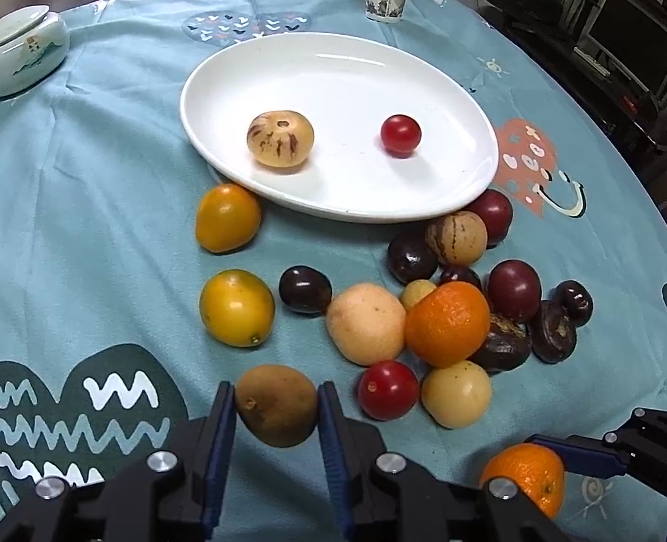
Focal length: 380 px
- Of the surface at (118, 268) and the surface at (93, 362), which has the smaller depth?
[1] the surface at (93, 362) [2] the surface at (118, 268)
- 1
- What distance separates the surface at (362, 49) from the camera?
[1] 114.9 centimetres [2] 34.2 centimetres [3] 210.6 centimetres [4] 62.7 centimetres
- 2
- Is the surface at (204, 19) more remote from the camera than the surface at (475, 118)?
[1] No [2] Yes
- 2
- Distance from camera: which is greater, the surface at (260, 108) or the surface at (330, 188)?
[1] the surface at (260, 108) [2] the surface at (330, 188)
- 1
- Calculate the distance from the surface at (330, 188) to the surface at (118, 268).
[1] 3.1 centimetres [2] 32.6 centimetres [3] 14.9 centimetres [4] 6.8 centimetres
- 3
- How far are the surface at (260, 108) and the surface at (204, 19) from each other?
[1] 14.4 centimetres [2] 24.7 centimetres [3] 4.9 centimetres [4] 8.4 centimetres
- 2
